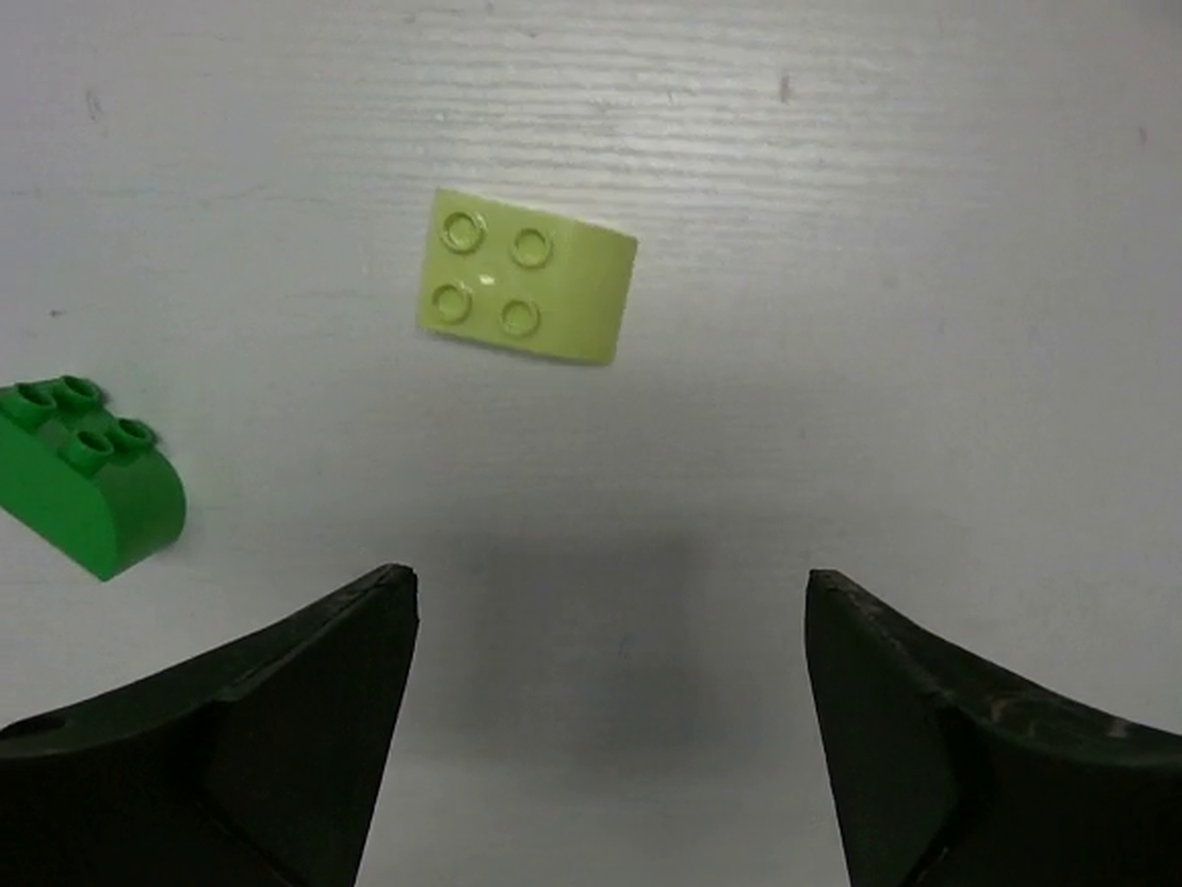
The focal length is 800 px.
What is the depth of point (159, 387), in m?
0.209
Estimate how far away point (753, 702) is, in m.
0.234
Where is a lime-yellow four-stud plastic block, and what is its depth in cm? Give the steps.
Pixel: (521, 279)
Edge pixels: (426, 257), (624, 302)
Size in pixels = sqrt((624 - 426)**2 + (302 - 257)**2) = 203 px
True size ~ 4.8 cm
Distance from the camera = focal length * true size / size in pixels = 800 * 4.8 / 203 = 18.9 cm
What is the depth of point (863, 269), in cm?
20.5
